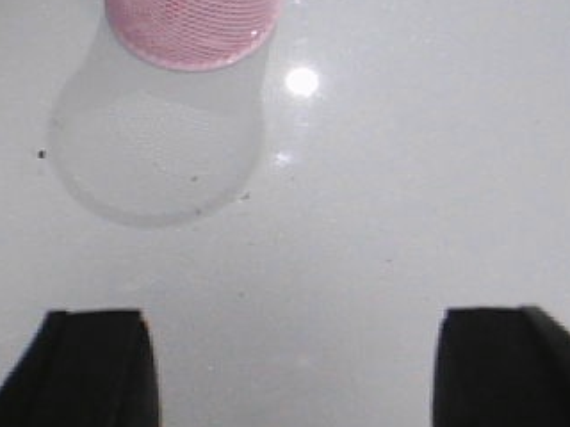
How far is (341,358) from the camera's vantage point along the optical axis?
0.342m

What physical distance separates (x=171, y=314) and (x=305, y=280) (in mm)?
54

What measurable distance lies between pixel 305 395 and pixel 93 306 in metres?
0.088

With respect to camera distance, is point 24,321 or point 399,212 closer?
point 24,321

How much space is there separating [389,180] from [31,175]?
0.150 metres

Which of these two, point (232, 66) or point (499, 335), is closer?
point (499, 335)

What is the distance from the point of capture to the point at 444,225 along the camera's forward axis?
367 mm

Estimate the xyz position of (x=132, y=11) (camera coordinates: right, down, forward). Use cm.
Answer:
(-6.3, -8.4, 35.7)

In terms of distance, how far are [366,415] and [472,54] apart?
6.83 inches

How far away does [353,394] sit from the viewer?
1.105 feet

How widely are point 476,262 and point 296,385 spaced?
90mm

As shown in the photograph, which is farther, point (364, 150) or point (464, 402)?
point (364, 150)

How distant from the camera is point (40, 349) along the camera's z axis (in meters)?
0.104

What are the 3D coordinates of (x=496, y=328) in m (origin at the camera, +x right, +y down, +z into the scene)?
(0.025, 0.014, 0.107)

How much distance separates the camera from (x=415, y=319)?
0.350 meters

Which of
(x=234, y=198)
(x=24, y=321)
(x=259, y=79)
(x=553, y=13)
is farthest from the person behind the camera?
(x=553, y=13)

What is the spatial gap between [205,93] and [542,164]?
0.492 feet

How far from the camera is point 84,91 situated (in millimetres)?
381

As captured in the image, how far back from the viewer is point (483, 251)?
1.192 feet

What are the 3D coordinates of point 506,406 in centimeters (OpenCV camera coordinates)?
(2.3, 2.0, 9.6)

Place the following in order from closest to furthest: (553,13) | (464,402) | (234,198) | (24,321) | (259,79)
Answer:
1. (464,402)
2. (24,321)
3. (234,198)
4. (259,79)
5. (553,13)

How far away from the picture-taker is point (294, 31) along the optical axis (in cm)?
40.1

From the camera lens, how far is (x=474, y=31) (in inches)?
16.09
